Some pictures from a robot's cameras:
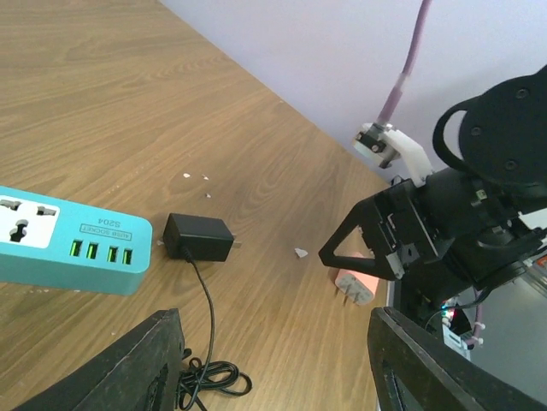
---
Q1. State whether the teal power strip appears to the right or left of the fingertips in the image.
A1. left

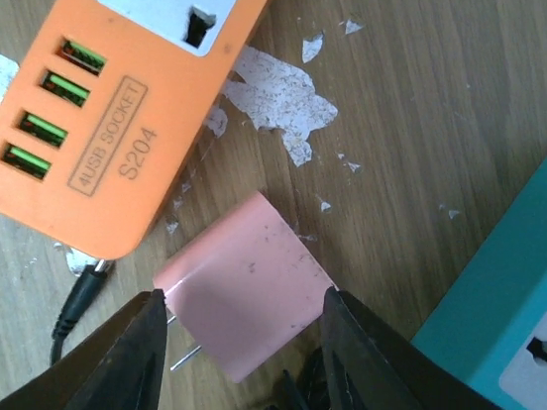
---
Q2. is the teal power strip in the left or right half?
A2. right

